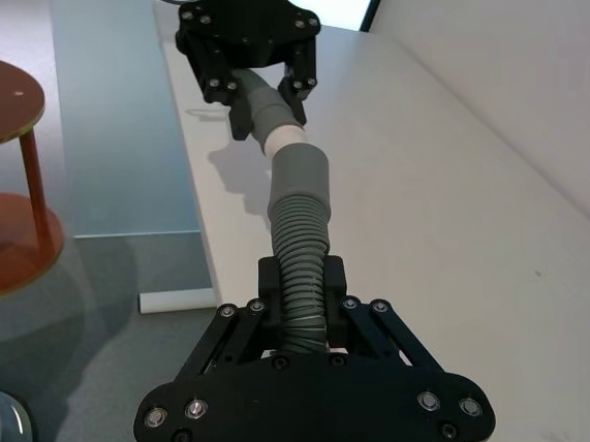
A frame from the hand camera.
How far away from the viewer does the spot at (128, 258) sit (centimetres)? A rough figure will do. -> 122 cm
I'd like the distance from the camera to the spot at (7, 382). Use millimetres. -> 923 mm
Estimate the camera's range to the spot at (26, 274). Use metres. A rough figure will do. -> 1.08 m
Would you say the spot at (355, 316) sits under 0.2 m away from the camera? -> Yes
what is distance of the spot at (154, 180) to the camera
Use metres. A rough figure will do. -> 1.15 m
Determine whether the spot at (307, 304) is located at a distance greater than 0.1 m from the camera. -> Yes
